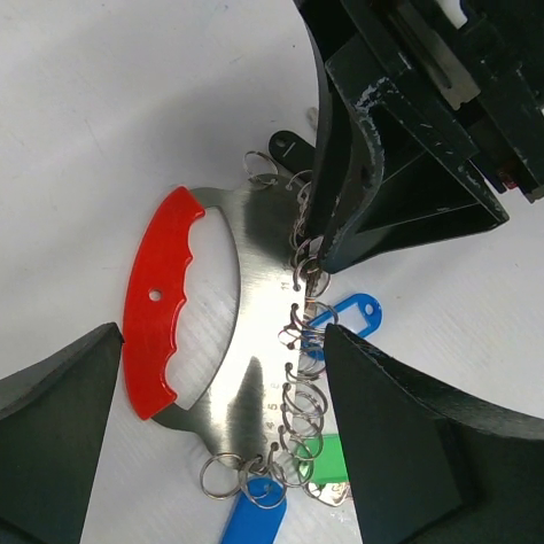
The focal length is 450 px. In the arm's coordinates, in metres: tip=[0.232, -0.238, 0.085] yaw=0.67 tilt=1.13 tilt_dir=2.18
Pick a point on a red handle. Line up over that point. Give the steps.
Red handle: at (155, 295)
Where the gripper would land: (201, 353)
Offset right in the picture ≈ -0.024 m
Offset up in the picture ≈ 0.028 m
Picture right, in the arm's axes = (cos(yaw), sin(yaw)) = (cos(0.67), sin(0.67)) = (0.784, 0.621)
Picture up, in the arm's axes = (-sin(yaw), cos(yaw)) = (-0.621, 0.784)
Move = offset right × picture right + offset up × picture up = -0.024 × (0.784, 0.621) + 0.028 × (-0.621, 0.784) = (-0.036, 0.007) m
New position = tip + move = (0.232, -0.238) + (-0.036, 0.007) = (0.196, -0.231) m
Length of the move = √((-0.036)² + 0.007²) = 0.037 m
Lined up to begin with (within 0.02 m)? 0.037 ≥ 0.02, so no
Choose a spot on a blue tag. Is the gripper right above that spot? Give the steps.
Blue tag: at (251, 528)
Where the gripper would land: (201, 353)
Offset right in the picture ≈ 0.024 m
Offset up in the picture ≈ -0.079 m
Picture right, in the arm's axes = (cos(yaw), sin(yaw)) = (cos(0.67), sin(0.67)) = (0.784, 0.621)
Picture up, in the arm's axes = (-sin(yaw), cos(yaw)) = (-0.621, 0.784)
Move = offset right × picture right + offset up × picture up = 0.024 × (0.784, 0.621) + (-0.079) × (-0.621, 0.784) = (0.068, -0.047) m
New position = tip + move = (0.232, -0.238) + (0.068, -0.047) = (0.300, -0.285) m
Length of the move = √(0.068² + (-0.047)²) = 0.083 m
Lined up (within 0.02 m)? 0.083 ≥ 0.02, so no
